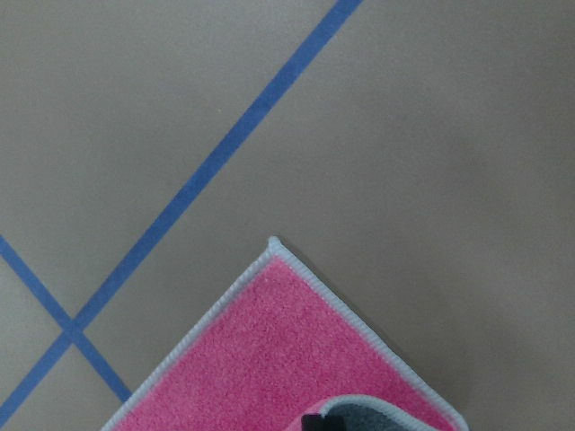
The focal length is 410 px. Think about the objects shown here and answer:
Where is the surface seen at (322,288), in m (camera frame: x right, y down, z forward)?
(0.018, 0.039, 0.216)

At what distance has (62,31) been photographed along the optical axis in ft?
0.831

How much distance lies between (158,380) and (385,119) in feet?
0.634

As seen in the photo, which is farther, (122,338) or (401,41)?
(122,338)

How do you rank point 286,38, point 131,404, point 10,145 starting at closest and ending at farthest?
point 286,38 → point 131,404 → point 10,145

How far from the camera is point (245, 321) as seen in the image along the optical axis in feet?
0.746

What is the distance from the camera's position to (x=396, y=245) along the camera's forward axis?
0.206 metres

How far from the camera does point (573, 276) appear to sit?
0.612 feet

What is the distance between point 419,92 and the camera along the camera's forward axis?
0.201m

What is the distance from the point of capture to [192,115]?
0.232 meters

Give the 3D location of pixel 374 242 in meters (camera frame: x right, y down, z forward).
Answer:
(0.044, 0.015, 0.209)

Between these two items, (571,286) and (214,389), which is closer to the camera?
(571,286)

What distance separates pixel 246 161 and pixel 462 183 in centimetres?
11.0

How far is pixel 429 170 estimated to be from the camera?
0.201 m

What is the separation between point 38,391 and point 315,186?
0.225 metres

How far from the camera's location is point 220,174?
22.9 centimetres

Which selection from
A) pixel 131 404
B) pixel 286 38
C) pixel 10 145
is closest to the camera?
pixel 286 38

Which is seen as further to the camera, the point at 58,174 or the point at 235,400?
the point at 58,174

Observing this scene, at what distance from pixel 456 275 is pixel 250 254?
0.106m

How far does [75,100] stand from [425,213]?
21.4 centimetres

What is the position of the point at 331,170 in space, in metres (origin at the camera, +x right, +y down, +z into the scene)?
(0.023, -0.023, 0.213)

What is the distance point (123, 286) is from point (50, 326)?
0.061m

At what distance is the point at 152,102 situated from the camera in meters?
0.239
